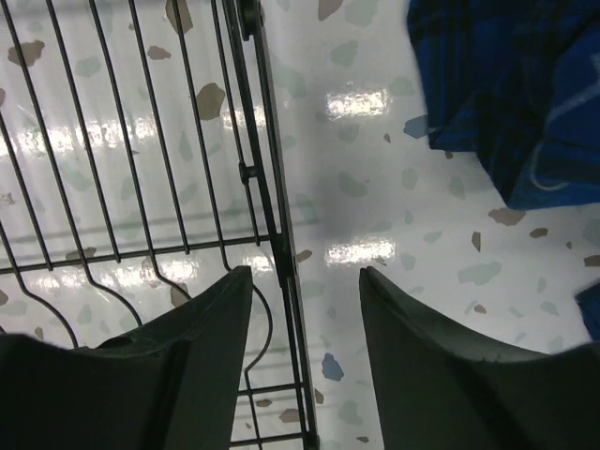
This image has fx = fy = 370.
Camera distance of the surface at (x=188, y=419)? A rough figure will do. 8 centimeters
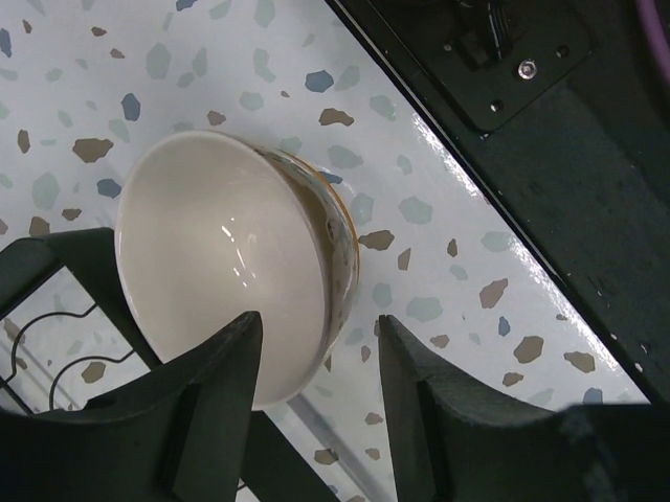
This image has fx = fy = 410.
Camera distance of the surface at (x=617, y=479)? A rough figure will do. 3 centimeters
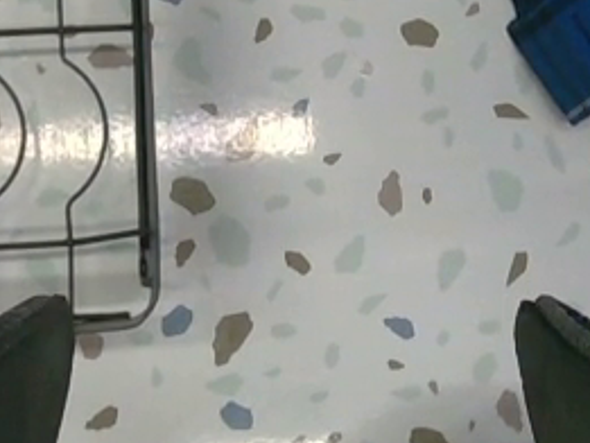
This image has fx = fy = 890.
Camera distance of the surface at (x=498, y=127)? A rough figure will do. 44 centimeters
